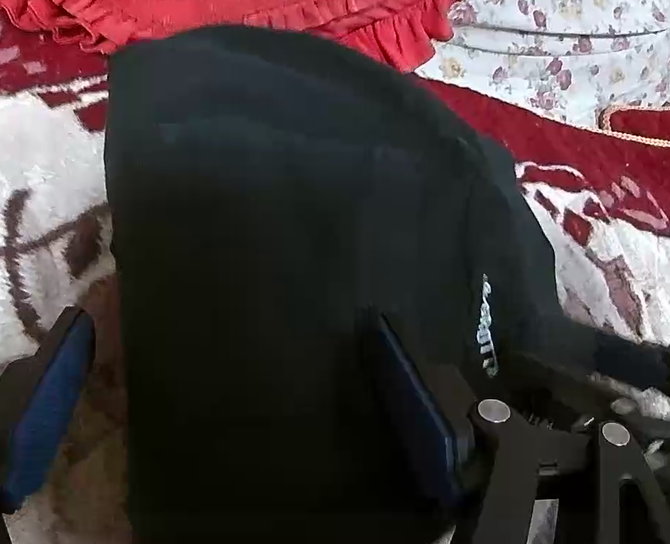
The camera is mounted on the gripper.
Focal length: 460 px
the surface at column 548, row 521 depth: 0.170 metres
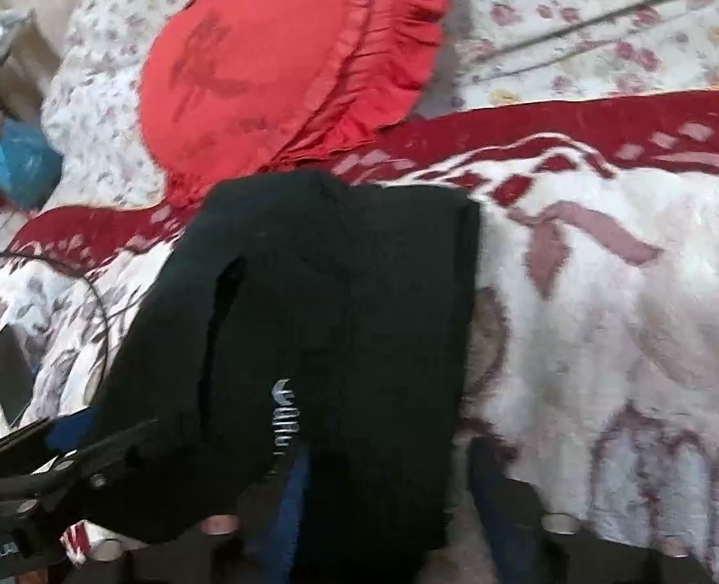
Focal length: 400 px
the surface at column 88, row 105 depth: 0.614 metres
